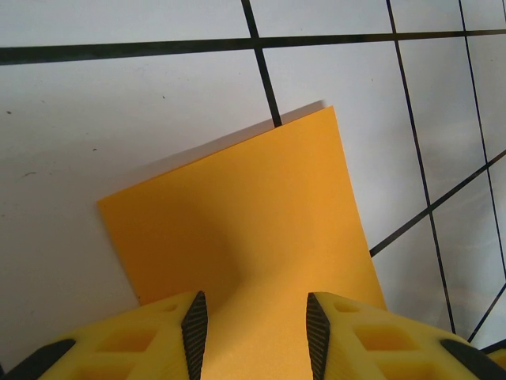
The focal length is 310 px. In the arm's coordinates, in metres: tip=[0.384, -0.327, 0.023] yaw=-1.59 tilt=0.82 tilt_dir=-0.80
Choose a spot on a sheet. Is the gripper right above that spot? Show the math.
Sheet: pixel (253, 229)
Spot straight below the gripper: (233, 297)
Error right in the image ≈ 0.009 m
Error up in the image ≈ 0.022 m
Image right, in the arm's axes = (cos(yaw), sin(yaw)) = (cos(-1.59), sin(-1.59)) = (-0.019, -1.000)
Image up, in the arm's axes = (-sin(yaw), cos(yaw)) = (1.000, -0.019)
Move = error right * image right + error up * image up = 0.009 * (-0.019, -1.000) + 0.022 * (1.000, -0.019) = (0.022, -0.009) m
New position = tip + move = (0.384, -0.327) + (0.022, -0.009) = (0.406, -0.336) m
Length of the move = sqrt(0.022^2 + (-0.009)^2) = 0.024 m
Lined up (within 0.02 m)? 0.024 >= 0.02, so no
